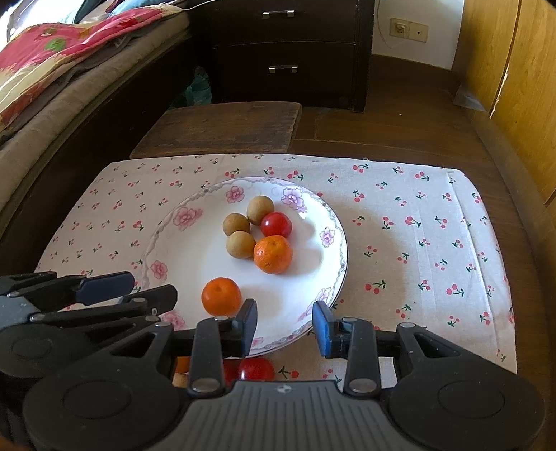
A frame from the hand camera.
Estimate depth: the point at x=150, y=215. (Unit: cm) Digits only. 31.0
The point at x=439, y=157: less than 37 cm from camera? no
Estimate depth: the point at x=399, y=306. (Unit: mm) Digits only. 208
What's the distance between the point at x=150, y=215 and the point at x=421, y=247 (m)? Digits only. 0.314
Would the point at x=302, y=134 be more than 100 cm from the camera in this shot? no
